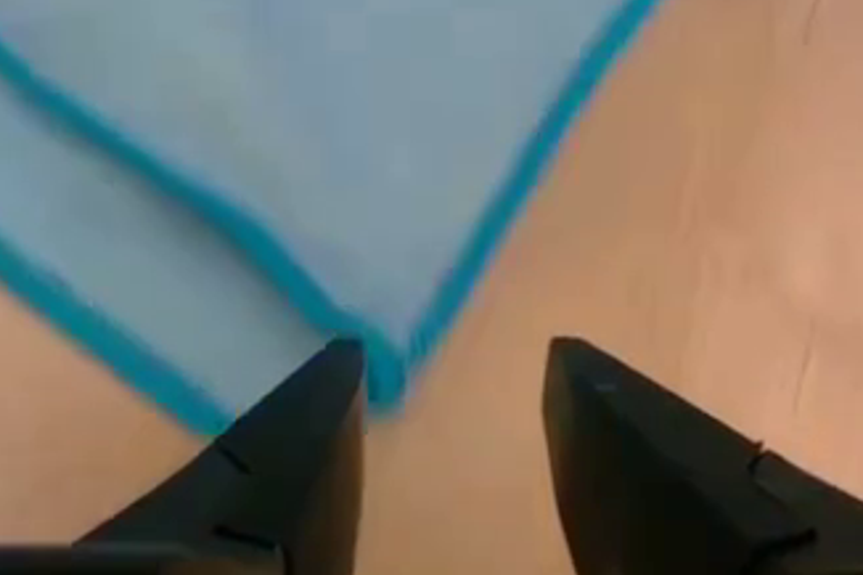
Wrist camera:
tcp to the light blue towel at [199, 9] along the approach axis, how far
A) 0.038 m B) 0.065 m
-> B
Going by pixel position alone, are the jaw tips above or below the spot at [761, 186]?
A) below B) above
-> A
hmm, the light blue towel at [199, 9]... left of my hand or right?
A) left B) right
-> A
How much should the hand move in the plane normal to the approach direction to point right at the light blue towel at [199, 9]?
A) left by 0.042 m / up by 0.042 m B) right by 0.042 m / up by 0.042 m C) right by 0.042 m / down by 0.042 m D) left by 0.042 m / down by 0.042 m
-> A
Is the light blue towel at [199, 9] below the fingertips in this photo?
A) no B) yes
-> A
